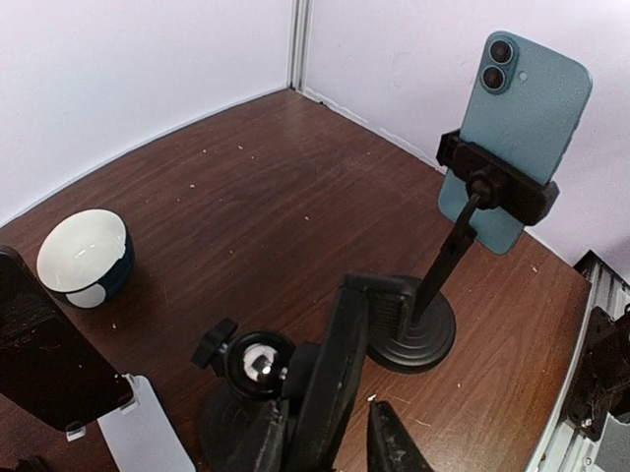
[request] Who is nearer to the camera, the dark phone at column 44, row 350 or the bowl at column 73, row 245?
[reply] the dark phone
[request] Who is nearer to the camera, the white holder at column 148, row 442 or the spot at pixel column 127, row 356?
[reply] the white holder at column 148, row 442
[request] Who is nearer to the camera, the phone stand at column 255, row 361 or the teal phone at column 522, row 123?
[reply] the phone stand
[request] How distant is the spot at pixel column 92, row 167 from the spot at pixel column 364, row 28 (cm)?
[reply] about 55.5 centimetres
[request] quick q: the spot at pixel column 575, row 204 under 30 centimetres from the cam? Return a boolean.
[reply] false
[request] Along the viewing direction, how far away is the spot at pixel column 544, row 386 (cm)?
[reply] about 30.1 centimetres
